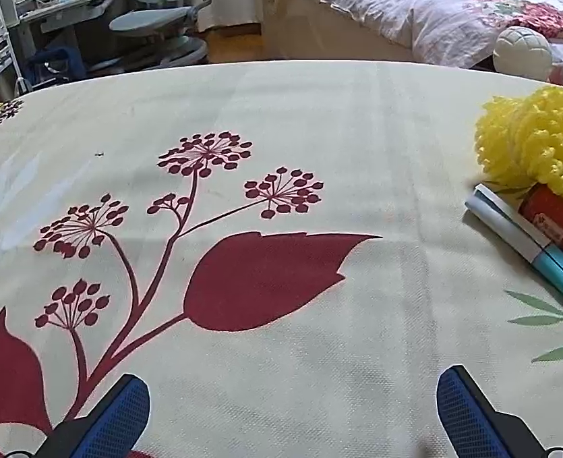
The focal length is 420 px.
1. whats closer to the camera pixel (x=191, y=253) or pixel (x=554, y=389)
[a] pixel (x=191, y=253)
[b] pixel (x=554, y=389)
[b] pixel (x=554, y=389)
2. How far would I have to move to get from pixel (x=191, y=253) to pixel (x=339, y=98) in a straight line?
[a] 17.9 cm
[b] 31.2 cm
[a] 17.9 cm
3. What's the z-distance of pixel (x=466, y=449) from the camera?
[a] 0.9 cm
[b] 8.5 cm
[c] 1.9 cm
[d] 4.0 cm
[b] 8.5 cm
